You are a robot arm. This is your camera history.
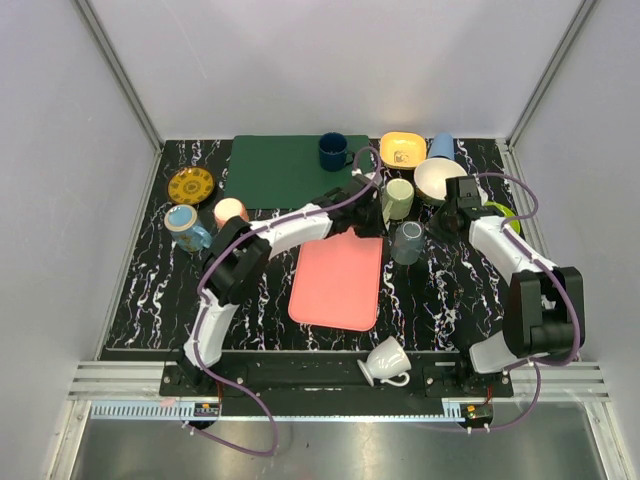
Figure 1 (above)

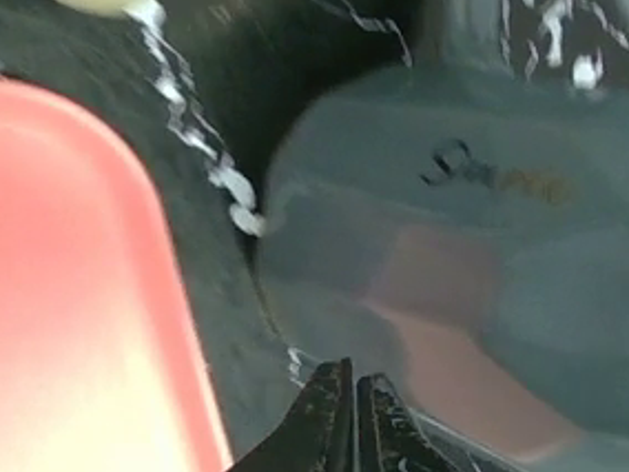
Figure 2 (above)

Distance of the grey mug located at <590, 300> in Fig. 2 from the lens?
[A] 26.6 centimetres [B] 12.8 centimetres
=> B
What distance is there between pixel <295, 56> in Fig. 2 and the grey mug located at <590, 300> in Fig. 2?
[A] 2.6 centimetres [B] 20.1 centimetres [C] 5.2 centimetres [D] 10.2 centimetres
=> D
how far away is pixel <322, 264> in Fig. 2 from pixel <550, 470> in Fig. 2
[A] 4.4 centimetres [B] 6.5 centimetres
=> B
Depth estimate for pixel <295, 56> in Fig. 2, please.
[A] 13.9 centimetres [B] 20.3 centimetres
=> B
